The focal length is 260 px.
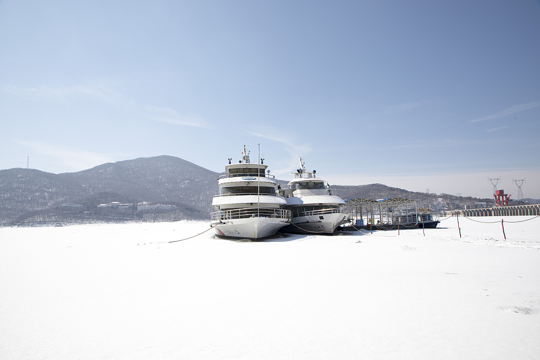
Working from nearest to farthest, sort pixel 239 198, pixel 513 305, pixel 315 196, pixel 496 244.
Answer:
pixel 513 305 → pixel 496 244 → pixel 239 198 → pixel 315 196

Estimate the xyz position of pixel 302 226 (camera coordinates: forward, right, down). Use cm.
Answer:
(2836, 362, 509)

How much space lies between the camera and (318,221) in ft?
87.4

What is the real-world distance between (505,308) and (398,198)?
29637 millimetres

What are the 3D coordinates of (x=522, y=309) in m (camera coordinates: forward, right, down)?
(5.94, 5.80, 2.98)

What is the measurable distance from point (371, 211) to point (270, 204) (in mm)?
19554

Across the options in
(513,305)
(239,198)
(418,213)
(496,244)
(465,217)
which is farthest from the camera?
(465,217)

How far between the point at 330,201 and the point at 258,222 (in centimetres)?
934

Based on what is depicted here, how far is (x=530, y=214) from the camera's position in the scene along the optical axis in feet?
251

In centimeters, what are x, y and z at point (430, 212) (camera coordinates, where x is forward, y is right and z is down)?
(3756, 2334, 468)

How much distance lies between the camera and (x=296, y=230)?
30.2m

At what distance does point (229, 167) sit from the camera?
29.0 metres

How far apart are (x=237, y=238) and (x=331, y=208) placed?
10374mm

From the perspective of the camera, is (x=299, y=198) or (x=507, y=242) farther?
(x=299, y=198)

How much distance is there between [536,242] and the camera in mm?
17297

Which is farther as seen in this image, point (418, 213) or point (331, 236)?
point (418, 213)

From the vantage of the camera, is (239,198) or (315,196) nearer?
(239,198)

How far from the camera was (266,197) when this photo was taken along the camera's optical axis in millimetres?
24297

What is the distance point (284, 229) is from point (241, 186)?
848cm

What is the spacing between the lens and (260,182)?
26047mm

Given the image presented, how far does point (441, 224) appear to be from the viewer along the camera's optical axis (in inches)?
1843

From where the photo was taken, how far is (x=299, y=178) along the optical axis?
99.3 feet

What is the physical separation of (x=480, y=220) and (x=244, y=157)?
67079mm
